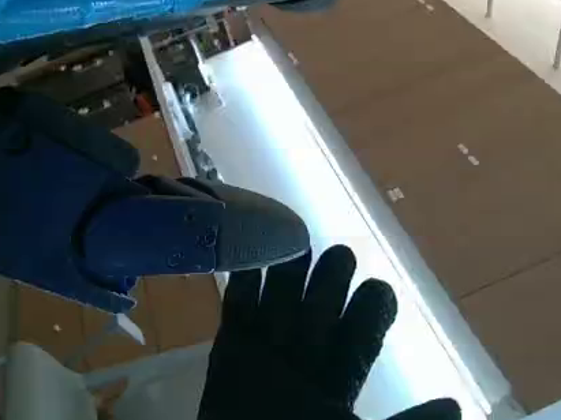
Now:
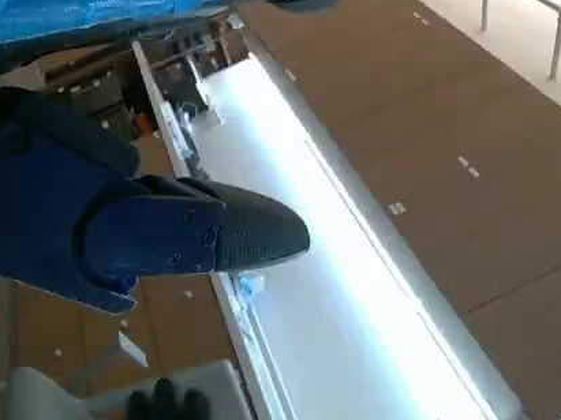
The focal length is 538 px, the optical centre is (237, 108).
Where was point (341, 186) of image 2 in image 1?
[341, 170]
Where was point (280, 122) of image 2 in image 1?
[281, 105]
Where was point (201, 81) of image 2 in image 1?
[203, 62]
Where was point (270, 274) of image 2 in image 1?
hidden
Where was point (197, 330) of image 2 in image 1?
[194, 309]
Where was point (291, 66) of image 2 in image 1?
[294, 49]
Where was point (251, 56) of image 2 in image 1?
[254, 38]
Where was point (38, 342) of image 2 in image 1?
[38, 318]
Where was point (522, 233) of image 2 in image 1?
[519, 222]
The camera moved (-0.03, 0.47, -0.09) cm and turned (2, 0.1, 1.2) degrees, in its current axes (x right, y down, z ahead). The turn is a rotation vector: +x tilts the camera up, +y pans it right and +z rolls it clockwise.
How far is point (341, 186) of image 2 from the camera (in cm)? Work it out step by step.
Match in image 1: (341, 170)
Lens distortion: small
Without the rotation = (341, 170) rotated by (-2, -0.1, -1.2) degrees = (342, 187)
Disparity in x = 342 - 341 = 1 px, too small to triangulate
Estimated depth ≈ 244.8 cm
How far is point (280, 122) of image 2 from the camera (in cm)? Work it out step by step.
Match in image 1: (281, 105)
Lens distortion: small
Without the rotation = (281, 105) rotated by (-2, -0.1, -1.2) degrees = (280, 123)
Disparity in y = 123 - 122 = 1 px, too small to triangulate
Estimated depth ≈ 320.9 cm
